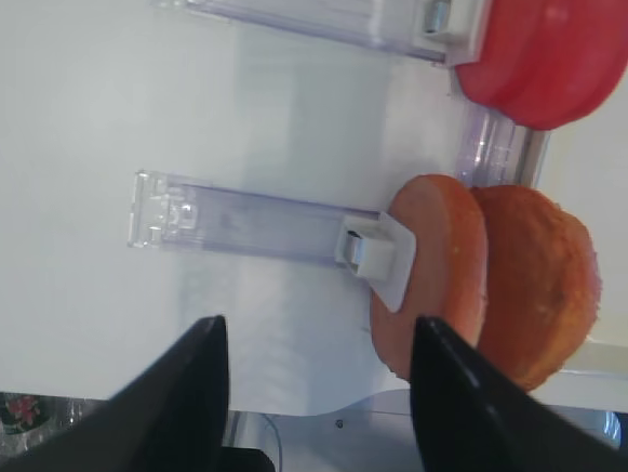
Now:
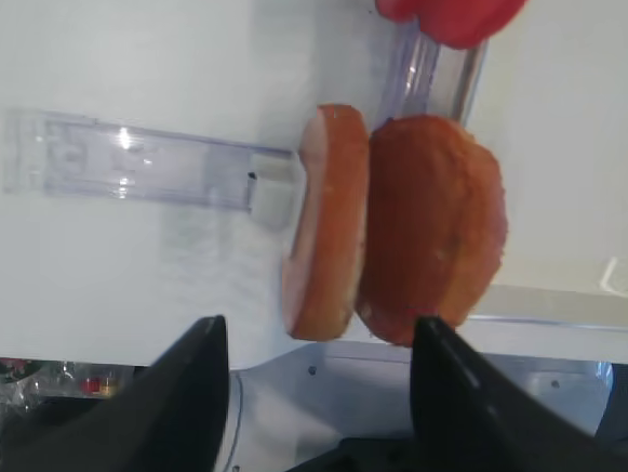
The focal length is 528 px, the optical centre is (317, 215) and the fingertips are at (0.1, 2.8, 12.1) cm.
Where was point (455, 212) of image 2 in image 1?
[557, 272]
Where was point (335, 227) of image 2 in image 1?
[464, 283]
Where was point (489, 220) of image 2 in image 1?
[587, 279]
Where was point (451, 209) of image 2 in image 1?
[552, 269]
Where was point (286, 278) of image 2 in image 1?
[394, 330]
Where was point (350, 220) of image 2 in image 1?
[475, 276]
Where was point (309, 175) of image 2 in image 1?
[417, 236]
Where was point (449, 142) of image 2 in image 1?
[543, 210]
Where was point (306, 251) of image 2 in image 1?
[430, 304]
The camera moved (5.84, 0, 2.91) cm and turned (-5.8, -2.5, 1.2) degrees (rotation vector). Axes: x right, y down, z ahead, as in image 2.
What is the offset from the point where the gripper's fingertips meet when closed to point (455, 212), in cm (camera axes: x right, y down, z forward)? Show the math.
Match in image 1: (557, 272)
Lens distortion: small
With the camera's turn undone = (557, 272) rotated by (5.8, 2.5, -1.2) degrees = (585, 214)
Disparity in x = 585 − 455 = 130 px
Pixels from centre = 585 − 317 = 268 px
Depth = (focal length × move right − pixels from centre × move ahead) ÷ disparity = (528 × 5.84 − 268 × 2.91) ÷ 130 = (3083.52 − 779.88) ÷ 130 = 2303.64 ÷ 130 = 17.7 cm
Right of the camera = (x − centre x) × depth ÷ focal length = (455 − 317) × 17.7 ÷ 528 = 4.6 cm
Down from the camera = (y − centre y) × depth ÷ focal length = (212 − 215) × 17.7 ÷ 528 = -0.1 cm
From the fingertips = (right, down, depth) − fingertips = (4.6, -0.1, 17.7) − (0.1, 2.8, 12.1) = (4.5, -2.9, 5.6) cm
Is that point where the fingertips would close? no
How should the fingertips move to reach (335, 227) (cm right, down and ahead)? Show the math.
Match in image 1: (464, 283)
Lens distortion: small
With the camera's turn undone = (464, 283) rotated by (5.8, 2.5, -1.2) degrees = (489, 226)
Disparity in x = 489 − 335 = 154 px
Pixels from centre = 489 − 317 = 172 px
Depth = (focal length × move right − pixels from centre × move ahead) ÷ disparity = (528 × 5.84 − 172 × 2.91) ÷ 154 = (3083.52 − 500.52) ÷ 154 = 2583 ÷ 154 = 16.8 cm
Right of the camera = (x − centre x) × depth ÷ focal length = (335 − 317) × 16.8 ÷ 528 = 0.6 cm
Down from the camera = (y − centre y) × depth ÷ focal length = (227 − 215) × 16.8 ÷ 528 = 0.4 cm
From the fingertips = (right, down, depth) − fingertips = (0.6, 0.4, 16.8) − (0.1, 2.8, 12.1) = (0.5, -2.4, 4.7) cm
Is that point where the fingertips would close? no
